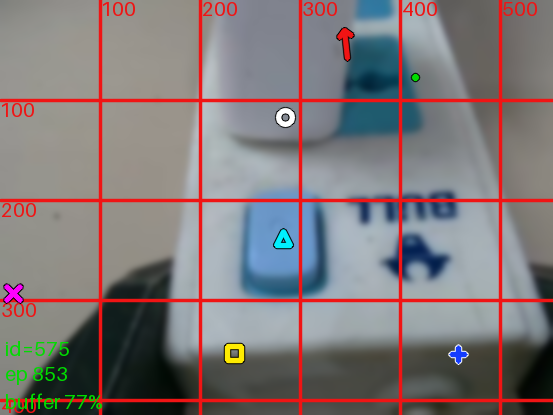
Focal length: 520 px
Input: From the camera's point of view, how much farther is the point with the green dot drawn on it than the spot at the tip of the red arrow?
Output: About 23 mm further away.
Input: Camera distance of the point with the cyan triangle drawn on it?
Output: About 79 mm.
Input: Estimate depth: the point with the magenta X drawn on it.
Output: I'd say 132 mm.
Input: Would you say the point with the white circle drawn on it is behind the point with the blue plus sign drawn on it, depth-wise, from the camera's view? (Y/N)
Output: Y
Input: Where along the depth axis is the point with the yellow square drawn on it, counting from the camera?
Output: It's roughly 71 mm from the lens.
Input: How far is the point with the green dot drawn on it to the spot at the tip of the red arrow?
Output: About 29 mm.
